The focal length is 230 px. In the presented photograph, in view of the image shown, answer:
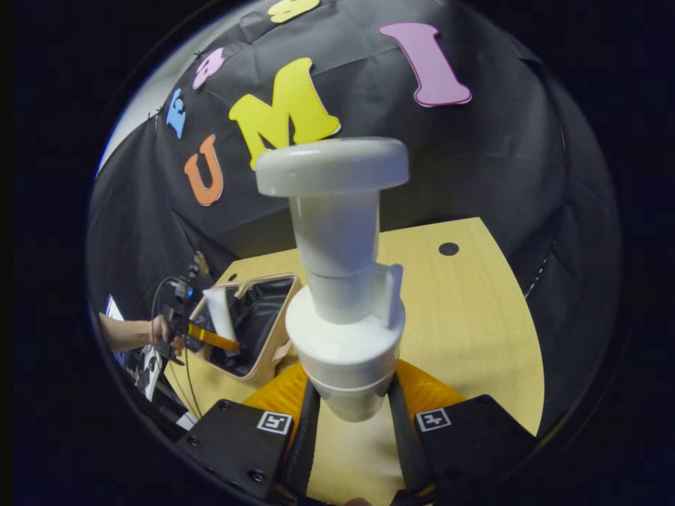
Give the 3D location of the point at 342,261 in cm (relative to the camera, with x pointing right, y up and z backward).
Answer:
(0.1, -0.3, -6.2)

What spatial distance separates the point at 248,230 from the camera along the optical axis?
36.59 inches

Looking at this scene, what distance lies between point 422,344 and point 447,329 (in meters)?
0.06

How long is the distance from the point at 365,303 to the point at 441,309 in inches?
17.27

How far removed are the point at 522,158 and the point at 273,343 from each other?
89.8 cm

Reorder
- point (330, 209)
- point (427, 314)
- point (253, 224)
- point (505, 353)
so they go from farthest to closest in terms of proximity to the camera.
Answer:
point (253, 224)
point (427, 314)
point (505, 353)
point (330, 209)

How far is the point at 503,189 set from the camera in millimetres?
571

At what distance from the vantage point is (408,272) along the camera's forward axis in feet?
1.90

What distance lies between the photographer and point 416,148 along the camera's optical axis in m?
0.57

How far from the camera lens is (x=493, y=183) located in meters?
0.57

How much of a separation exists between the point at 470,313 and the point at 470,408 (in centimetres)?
41.1

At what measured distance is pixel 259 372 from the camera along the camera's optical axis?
0.39m

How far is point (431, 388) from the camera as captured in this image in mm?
86

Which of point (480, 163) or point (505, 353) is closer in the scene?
point (505, 353)

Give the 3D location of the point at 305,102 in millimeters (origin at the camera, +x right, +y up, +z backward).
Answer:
(-98, 501, -532)

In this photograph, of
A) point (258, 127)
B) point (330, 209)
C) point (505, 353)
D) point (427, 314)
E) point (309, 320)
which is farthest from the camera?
point (258, 127)

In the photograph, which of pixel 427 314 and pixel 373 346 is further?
pixel 427 314

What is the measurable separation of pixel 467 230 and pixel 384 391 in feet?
2.18

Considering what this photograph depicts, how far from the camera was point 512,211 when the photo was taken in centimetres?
60.4

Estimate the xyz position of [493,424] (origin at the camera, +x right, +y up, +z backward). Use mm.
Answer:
(57, -69, -45)

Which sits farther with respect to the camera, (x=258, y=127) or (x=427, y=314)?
(x=258, y=127)

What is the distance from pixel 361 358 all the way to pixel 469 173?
71.2cm

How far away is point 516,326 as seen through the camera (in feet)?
1.06
